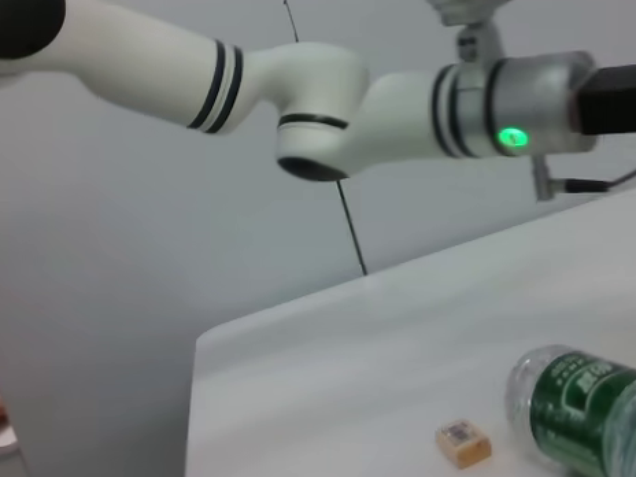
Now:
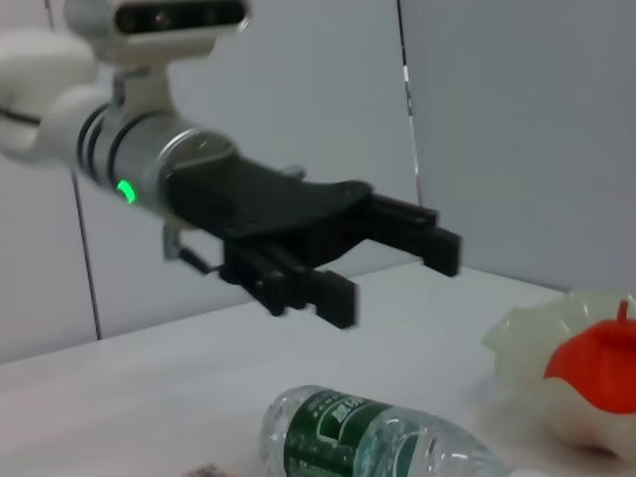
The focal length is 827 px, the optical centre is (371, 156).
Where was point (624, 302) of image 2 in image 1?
out of view
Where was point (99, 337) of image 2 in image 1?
[364, 273]
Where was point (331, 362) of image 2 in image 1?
[590, 298]
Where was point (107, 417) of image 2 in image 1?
[371, 360]
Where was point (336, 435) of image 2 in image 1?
[582, 406]
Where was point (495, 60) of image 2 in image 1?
out of view
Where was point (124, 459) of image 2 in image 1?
[385, 408]
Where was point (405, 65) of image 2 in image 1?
out of view
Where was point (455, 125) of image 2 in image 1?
out of view
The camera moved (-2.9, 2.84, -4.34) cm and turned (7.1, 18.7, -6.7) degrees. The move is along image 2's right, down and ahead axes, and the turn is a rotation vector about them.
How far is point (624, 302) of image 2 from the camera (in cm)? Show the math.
In image 1: out of view, so can't triangulate
Estimated depth ≈ 52.0 cm
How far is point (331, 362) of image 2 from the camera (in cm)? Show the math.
In image 1: (590, 298)
Lens distortion: small
Corrected for the turn = (590, 298) rotated by (-7.1, -18.7, 6.7) degrees = (294, 410)
Parallax in y = 410 - 362 = 48 px
Pixels from centre = 410 - 156 = 254 px
Depth = (focal length × move down - pixels from centre × move ahead) / parallax = (827 × 2.84 - 254 × (-4.34)) / 48 = (2348.68 - (-1102.36)) / 48 = 3451.04 / 48 = 71.9 cm
